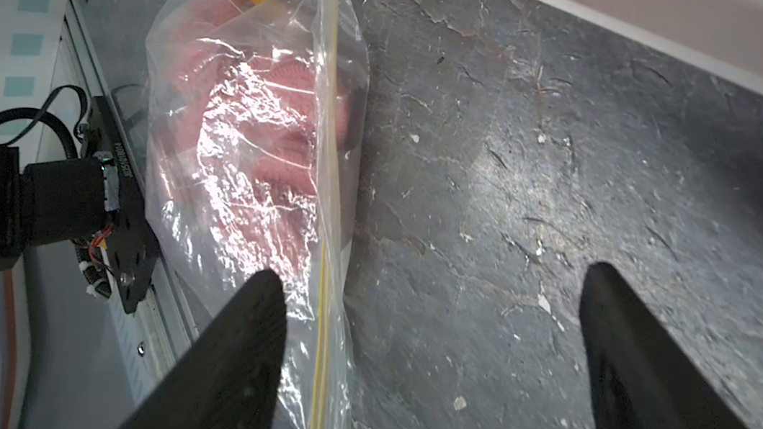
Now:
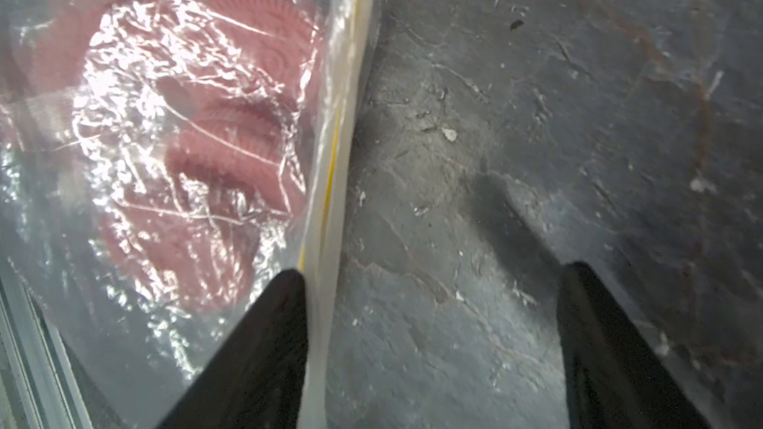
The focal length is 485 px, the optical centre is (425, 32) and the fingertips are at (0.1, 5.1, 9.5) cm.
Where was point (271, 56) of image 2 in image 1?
[298, 101]
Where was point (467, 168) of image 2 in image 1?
[427, 158]
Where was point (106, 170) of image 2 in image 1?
[217, 184]
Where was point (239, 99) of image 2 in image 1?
[284, 129]
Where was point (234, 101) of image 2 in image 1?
[281, 130]
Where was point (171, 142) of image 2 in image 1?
[249, 161]
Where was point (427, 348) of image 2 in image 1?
[419, 289]
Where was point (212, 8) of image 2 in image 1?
[267, 79]
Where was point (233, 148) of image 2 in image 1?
[282, 161]
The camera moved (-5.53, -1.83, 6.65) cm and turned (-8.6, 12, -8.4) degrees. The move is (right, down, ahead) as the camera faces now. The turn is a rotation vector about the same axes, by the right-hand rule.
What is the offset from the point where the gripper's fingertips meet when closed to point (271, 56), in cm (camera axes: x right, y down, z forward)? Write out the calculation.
Match in image 1: (298, 101)
Lens distortion: small
Without the rotation = (298, 101) rotated by (8.6, -12, 8.4) degrees = (179, 2)
Shift in x = 179 - 271 = -92 px
Pixels from centre = 179 - 425 = -246 px
Depth = (focal length * move right - pixels from centre * move ahead) / shift = (485 * (-5.53) - (-246) * 6.65) / (-92) = (-2682.05 - (-1635.9)) / (-92) = -1046.15 / (-92) = 11.4 cm
Right of the camera = (x - centre x) * depth / focal length = (271 - 425) * 11.4 / 485 = -3.6 cm
Down from the camera = (y - centre y) * depth / focal length = (56 - 32) * 11.4 / 485 = 0.6 cm
From the fingertips = (right, down, depth) - fingertips = (-3.6, 0.6, 11.4) - (0.1, 5.1, 9.5) = (-3.7, -4.5, 1.9) cm
Between the fingers? no
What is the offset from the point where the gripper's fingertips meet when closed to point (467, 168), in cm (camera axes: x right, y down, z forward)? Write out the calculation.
Match in image 1: (427, 158)
Lens distortion: small
Without the rotation = (427, 158) rotated by (8.6, -12, 8.4) degrees = (312, 76)
Shift in x = 312 - 467 = -155 px
Pixels from centre = 312 - 425 = -113 px
Depth = (focal length * move right - pixels from centre * move ahead) / shift = (485 * (-5.53) - (-113) * 6.65) / (-155) = (-2682.05 - (-751.45)) / (-155) = -1930.6 / (-155) = 12.5 cm
Right of the camera ~ 1.1 cm
Down from the camera ~ 3.3 cm
From the fingertips = (right, down, depth) - fingertips = (1.1, 3.3, 12.5) - (0.1, 5.1, 9.5) = (1.0, -1.8, 3.0) cm
Between the fingers? no
